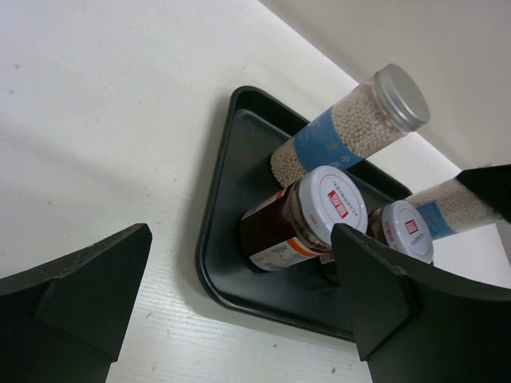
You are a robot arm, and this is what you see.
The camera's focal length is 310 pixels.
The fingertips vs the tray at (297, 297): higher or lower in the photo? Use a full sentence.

In the photo, the fingertips appear higher than the tray at (297, 297).

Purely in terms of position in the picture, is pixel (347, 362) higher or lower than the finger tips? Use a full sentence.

In the picture, pixel (347, 362) appears lower than the finger tips.

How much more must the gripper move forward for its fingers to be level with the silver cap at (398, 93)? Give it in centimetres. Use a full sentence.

The silver cap at (398, 93) lies ahead of the gripper tips, along the gripper axis, by 12.8 cm.

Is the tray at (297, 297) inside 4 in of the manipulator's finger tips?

No.

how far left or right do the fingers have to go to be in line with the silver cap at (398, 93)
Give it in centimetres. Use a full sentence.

To line the gripper up with the silver cap at (398, 93), it needs to move 11.8 cm right.

